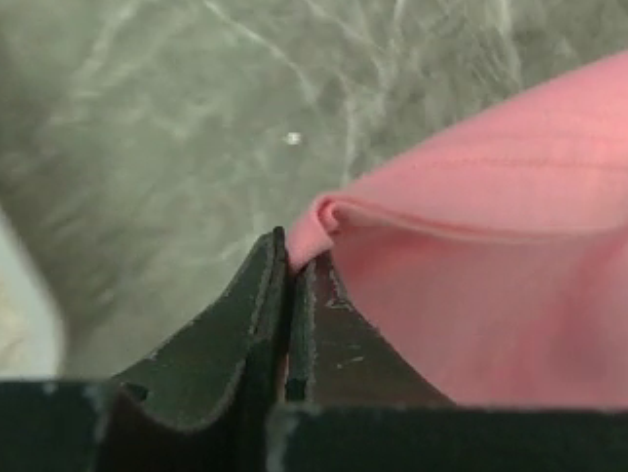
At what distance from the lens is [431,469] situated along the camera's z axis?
3.3 cm

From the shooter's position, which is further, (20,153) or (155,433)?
(20,153)

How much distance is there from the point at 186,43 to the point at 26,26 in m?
0.096

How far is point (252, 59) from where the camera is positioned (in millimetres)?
407

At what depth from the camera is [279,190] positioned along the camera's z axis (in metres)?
0.396

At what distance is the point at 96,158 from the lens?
0.412 m

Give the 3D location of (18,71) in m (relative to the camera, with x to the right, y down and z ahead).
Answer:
(-0.167, -0.093, 0.426)

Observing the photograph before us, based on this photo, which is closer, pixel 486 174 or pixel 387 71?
pixel 486 174

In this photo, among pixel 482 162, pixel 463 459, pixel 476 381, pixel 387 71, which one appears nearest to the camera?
pixel 463 459

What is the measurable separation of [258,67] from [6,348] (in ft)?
0.611

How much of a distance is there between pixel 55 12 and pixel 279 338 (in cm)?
38.2

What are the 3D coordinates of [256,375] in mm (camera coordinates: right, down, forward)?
(-6, 15, 86)

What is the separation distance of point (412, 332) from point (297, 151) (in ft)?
0.605

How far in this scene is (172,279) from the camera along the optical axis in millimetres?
398

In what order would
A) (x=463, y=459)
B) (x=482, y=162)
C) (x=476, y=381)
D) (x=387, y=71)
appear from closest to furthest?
(x=463, y=459)
(x=482, y=162)
(x=476, y=381)
(x=387, y=71)

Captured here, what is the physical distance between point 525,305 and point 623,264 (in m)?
0.035

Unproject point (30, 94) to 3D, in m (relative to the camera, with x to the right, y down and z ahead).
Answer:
(-0.158, -0.079, 0.423)

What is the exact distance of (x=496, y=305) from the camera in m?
0.236

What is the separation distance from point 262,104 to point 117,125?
0.080 metres

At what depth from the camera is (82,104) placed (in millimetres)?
417

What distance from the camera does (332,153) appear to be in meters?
0.394

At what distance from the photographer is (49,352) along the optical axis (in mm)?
337

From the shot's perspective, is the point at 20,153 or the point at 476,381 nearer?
the point at 476,381
